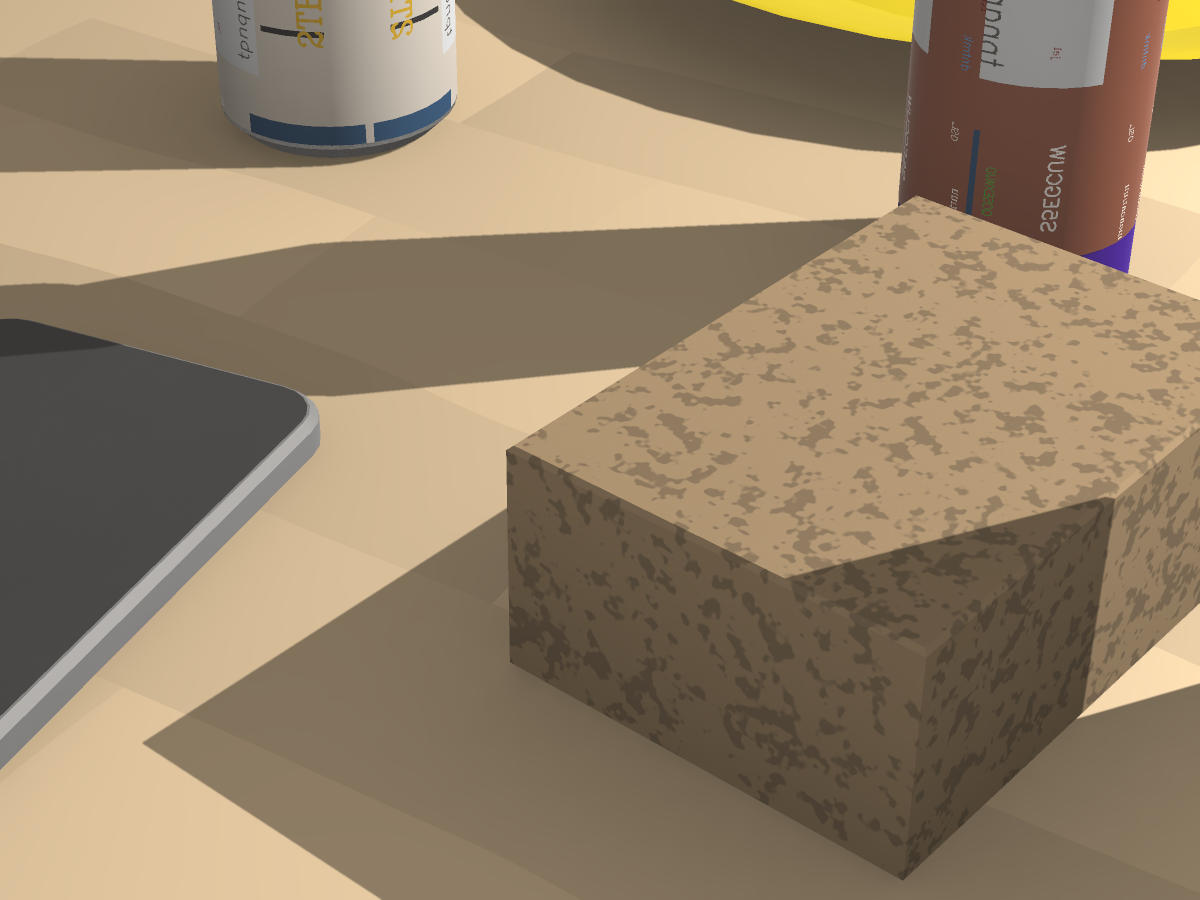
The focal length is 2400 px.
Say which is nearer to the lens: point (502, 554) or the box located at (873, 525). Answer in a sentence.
The box located at (873, 525) is closer to the camera.

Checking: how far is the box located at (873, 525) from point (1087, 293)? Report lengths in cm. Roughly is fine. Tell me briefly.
Looks like 8cm.

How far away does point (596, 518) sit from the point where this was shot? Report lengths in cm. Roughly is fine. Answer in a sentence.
It's about 35cm away.

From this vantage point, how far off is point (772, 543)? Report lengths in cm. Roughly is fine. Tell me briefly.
Looks like 34cm.

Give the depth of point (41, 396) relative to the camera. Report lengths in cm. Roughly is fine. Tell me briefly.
Maybe 43cm.

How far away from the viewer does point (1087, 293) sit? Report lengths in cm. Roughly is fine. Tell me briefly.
Approximately 40cm.

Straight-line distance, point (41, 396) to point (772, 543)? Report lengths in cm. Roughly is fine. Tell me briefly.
About 16cm apart.

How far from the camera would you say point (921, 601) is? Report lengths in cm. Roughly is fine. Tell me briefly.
Depth: 33cm.

